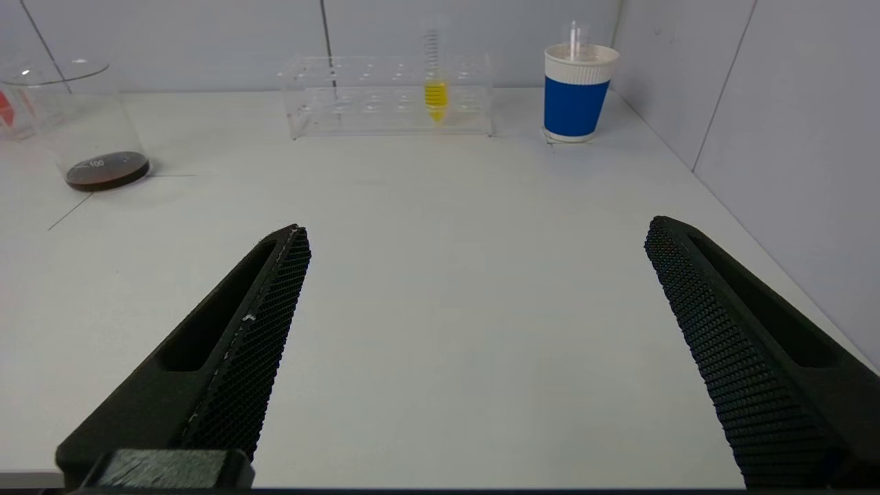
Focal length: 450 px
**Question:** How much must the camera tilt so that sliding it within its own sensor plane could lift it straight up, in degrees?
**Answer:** around 37 degrees

